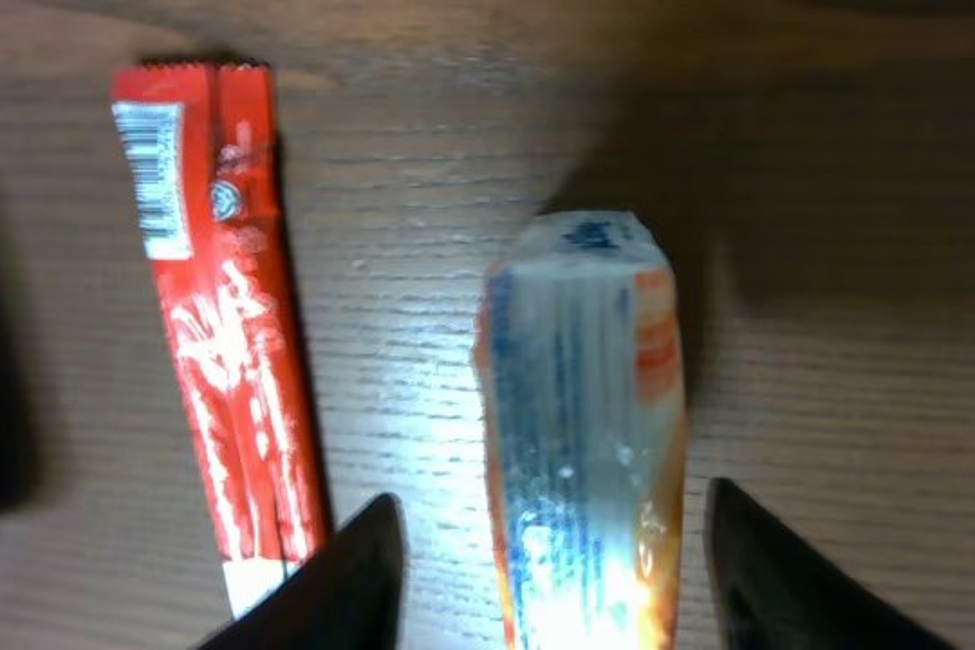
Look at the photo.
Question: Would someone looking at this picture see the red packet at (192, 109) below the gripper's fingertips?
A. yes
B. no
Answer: B. no

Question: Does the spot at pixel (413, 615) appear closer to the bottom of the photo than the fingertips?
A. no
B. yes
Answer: B. yes

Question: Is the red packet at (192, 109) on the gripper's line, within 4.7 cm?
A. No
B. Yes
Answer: A. No

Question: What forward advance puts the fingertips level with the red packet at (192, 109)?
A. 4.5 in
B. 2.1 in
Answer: B. 2.1 in

